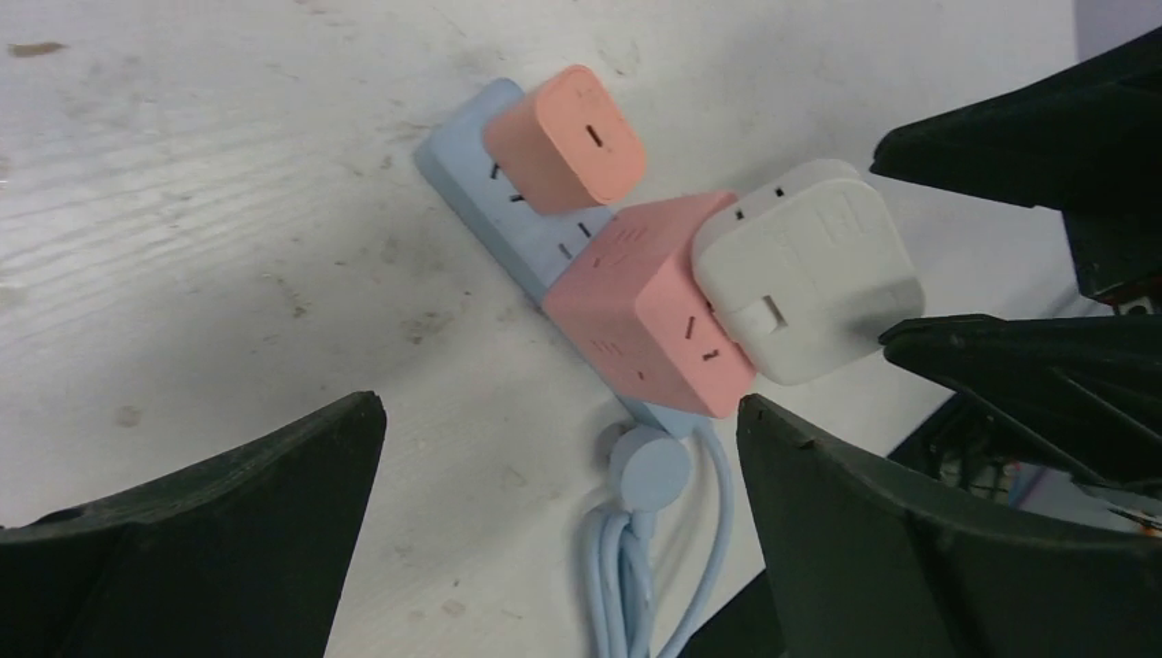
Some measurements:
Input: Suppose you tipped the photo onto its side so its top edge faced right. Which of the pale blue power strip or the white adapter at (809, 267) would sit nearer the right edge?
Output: the pale blue power strip
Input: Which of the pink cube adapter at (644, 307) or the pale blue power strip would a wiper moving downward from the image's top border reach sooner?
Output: the pale blue power strip
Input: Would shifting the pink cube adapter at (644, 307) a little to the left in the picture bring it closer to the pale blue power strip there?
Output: yes
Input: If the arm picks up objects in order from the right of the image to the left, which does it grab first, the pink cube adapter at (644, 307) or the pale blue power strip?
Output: the pink cube adapter
